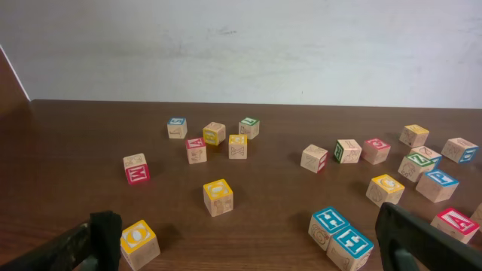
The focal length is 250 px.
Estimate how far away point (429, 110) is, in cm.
61.5
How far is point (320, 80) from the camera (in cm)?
60.1
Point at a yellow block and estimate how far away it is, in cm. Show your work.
Position in the image: (218, 189)
Opposite edges: (207, 193), (228, 185)
Apparent span = √((228 - 207)² + (193 - 185)²) = 22 px
True span ≈ 2.9 cm
Distance from the camera = focal length × true span / apparent span = 250 × 2.9 / 22 = 33.0 cm
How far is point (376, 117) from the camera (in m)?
0.573
